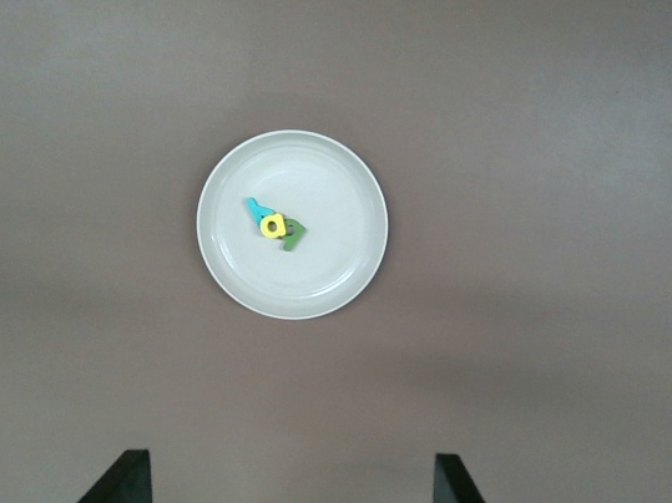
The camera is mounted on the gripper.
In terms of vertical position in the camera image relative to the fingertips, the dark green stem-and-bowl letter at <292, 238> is further up.
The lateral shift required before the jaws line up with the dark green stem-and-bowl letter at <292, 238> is 2.5 centimeters to the left.
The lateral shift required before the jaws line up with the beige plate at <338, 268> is 2.5 centimeters to the right.
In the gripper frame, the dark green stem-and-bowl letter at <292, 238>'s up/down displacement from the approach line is 7.2 centimeters up.
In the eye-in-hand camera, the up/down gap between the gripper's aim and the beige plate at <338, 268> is 3.9 centimeters up.
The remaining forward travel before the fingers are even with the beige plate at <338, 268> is 37.6 centimeters.
